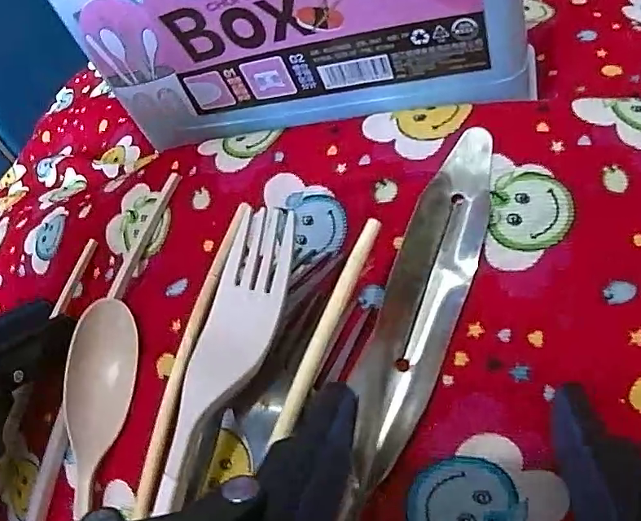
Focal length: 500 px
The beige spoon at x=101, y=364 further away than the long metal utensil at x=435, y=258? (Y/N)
Y
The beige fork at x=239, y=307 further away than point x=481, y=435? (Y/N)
Y
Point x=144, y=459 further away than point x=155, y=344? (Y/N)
N
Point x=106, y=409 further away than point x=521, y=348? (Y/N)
Y
